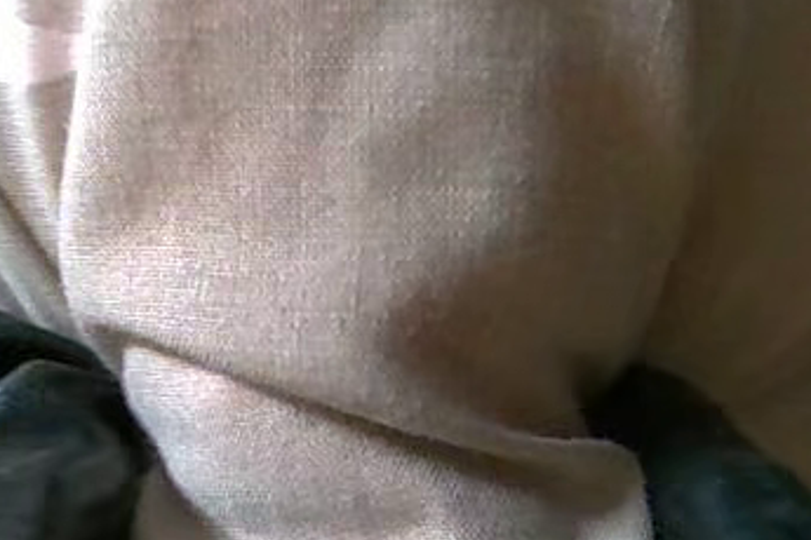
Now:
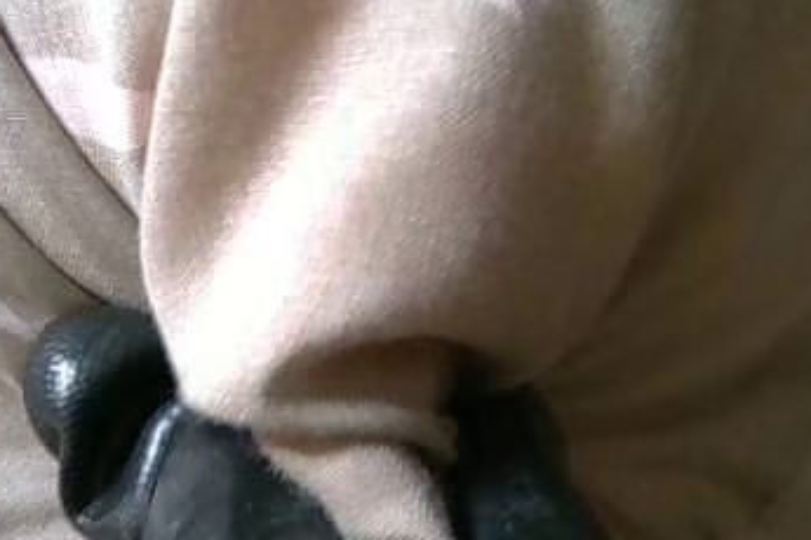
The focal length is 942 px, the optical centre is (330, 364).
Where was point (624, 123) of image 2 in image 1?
moved
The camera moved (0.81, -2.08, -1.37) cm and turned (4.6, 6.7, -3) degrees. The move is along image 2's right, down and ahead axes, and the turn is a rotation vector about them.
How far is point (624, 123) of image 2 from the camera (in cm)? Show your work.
Match in image 1: it moved, so can't triangulate
Depth by eye ≈ 6.0 cm
